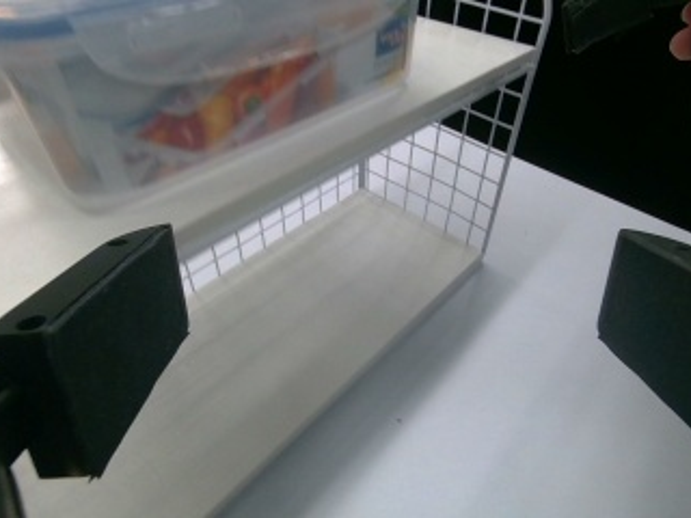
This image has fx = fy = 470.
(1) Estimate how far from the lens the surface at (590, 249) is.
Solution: 46.6 centimetres
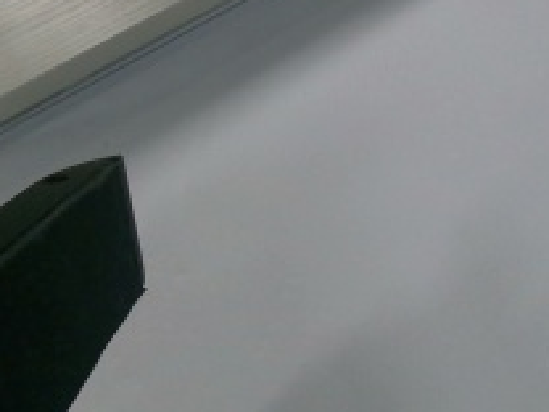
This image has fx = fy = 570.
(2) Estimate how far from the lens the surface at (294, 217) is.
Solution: 17.9 centimetres
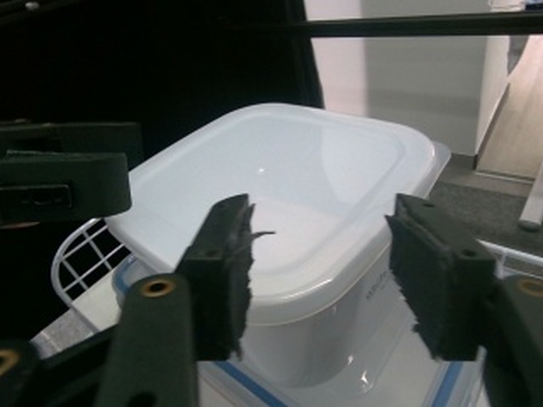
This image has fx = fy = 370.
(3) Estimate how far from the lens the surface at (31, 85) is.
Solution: 100.3 centimetres
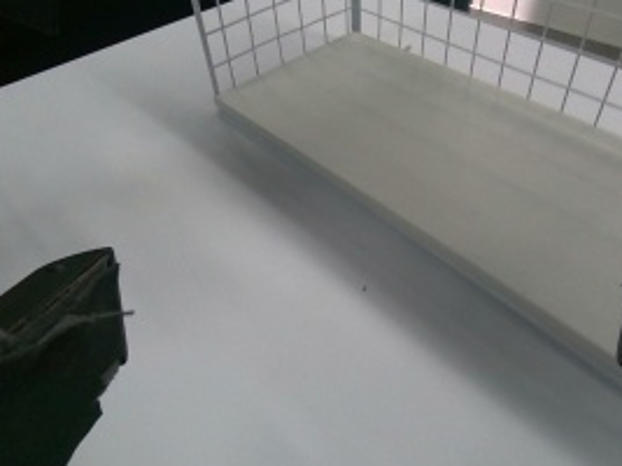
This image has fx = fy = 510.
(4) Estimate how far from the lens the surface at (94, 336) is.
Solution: 7.8 centimetres
